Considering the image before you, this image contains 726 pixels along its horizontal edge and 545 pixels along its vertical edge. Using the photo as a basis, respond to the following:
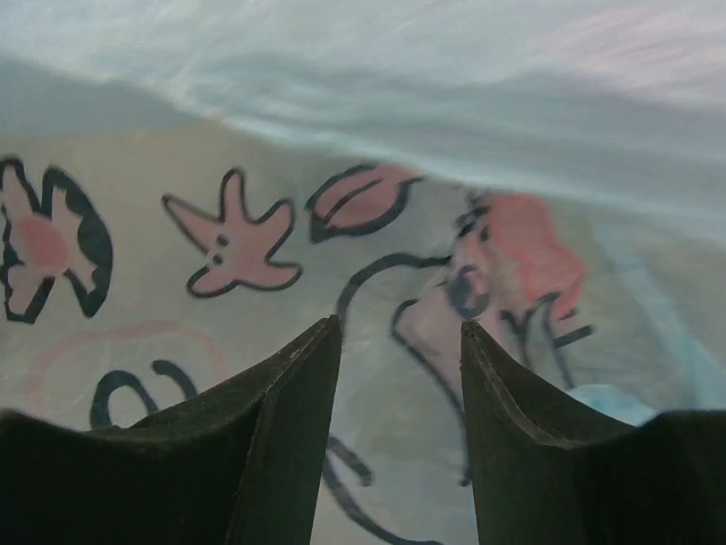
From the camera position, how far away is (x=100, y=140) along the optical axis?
0.257 meters

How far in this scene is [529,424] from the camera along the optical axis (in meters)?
0.070

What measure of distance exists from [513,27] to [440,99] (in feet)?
0.178

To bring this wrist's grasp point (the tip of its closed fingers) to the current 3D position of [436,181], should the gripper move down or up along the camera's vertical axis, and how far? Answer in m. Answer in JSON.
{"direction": "up", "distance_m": 0.062}

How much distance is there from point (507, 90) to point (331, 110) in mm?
88

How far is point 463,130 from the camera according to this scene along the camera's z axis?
0.238m

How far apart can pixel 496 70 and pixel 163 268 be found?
0.619 feet

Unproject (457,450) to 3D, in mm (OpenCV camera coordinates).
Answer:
(42, 77, 212)

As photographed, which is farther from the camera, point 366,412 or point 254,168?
point 254,168

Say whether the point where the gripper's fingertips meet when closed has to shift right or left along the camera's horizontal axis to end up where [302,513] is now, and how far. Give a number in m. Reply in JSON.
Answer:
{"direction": "left", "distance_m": 0.023}

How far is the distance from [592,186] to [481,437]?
0.582 ft

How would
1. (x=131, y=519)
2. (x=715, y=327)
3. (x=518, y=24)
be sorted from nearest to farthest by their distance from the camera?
(x=131, y=519) < (x=715, y=327) < (x=518, y=24)

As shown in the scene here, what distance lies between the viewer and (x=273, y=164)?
0.797 feet

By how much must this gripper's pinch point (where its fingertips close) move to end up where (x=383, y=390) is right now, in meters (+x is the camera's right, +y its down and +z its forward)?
(-0.001, 0.034, 0.068)

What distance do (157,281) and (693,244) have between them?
25.7 centimetres

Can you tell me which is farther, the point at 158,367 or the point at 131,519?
the point at 158,367

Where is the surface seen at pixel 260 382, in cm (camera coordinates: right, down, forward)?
(-1.9, 2.1, 9.7)

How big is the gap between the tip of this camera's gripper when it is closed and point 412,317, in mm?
73

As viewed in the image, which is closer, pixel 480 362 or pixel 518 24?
pixel 480 362

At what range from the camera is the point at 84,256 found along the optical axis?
24.9 centimetres

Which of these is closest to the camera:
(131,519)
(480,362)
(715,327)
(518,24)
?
(131,519)

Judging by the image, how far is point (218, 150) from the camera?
0.815ft

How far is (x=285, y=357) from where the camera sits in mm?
113

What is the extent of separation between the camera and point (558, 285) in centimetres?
22.4

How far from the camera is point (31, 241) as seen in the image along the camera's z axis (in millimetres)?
252

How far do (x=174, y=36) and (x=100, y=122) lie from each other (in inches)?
2.23

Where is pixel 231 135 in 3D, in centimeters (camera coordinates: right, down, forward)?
(-6.4, -6.7, 24.9)
